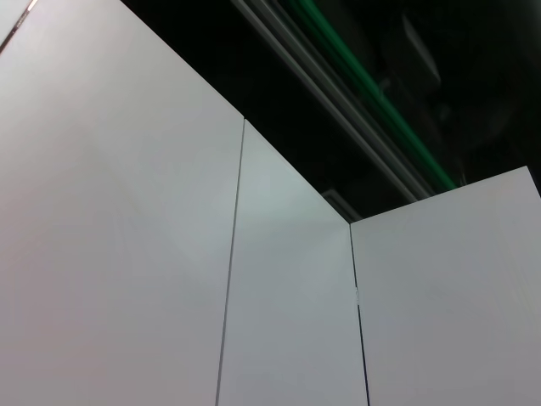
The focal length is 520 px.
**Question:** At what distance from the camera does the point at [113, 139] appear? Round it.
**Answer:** 0.7 meters

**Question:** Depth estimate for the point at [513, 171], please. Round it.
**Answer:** 1.1 meters

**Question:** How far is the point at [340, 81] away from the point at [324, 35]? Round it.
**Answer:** 0.3 meters

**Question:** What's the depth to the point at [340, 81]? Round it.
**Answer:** 2.8 meters

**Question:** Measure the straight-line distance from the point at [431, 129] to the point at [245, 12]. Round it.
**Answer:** 1.4 meters

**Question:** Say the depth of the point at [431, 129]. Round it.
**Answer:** 3.2 meters

